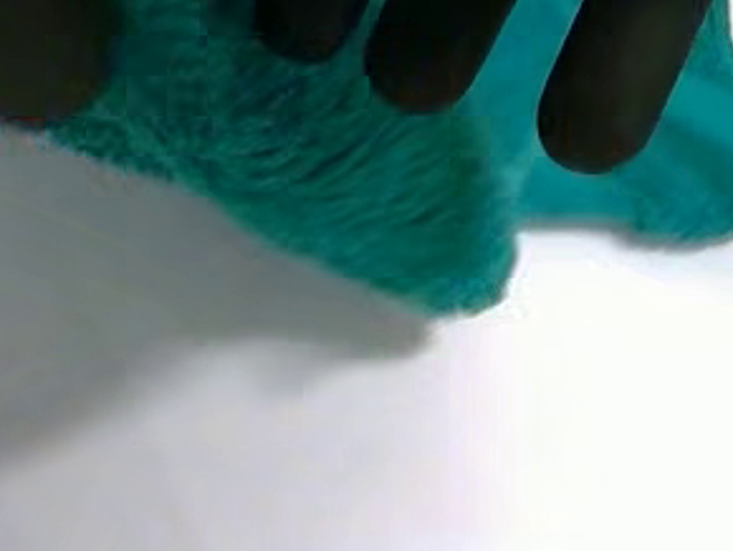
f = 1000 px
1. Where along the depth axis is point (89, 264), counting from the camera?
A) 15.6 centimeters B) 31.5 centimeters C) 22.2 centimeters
A
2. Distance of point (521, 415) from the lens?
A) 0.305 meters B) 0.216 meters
B
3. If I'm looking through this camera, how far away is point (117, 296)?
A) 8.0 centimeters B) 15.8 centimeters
B
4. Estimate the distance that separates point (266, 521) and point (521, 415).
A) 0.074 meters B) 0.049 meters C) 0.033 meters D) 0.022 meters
A
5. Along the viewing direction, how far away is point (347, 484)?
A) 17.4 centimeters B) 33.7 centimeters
A
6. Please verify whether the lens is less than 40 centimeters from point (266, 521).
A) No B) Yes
B
